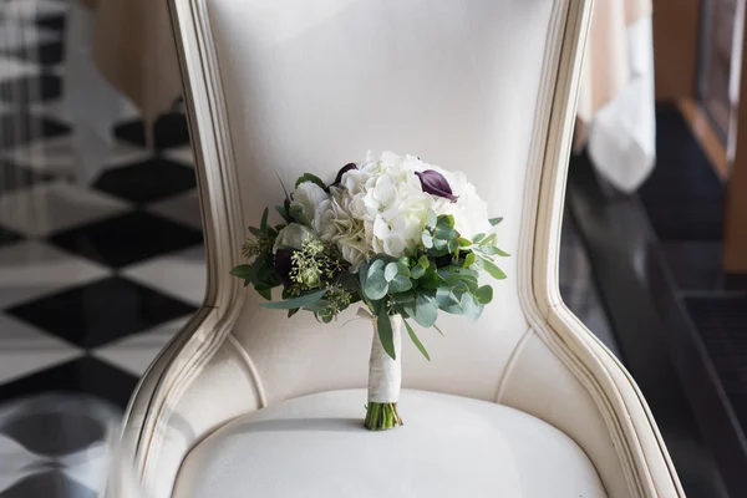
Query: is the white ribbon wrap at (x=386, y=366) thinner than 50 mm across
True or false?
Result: true
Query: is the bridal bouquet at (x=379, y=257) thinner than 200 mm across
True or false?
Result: false
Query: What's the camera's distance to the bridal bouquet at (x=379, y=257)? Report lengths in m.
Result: 1.694 m
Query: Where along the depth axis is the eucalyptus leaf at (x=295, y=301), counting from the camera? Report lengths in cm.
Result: 170.8 cm
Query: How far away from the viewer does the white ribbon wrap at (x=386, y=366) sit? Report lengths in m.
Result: 1.814 m
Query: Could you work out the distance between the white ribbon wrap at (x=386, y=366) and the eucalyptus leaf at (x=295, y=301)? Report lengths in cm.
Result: 16.6 cm
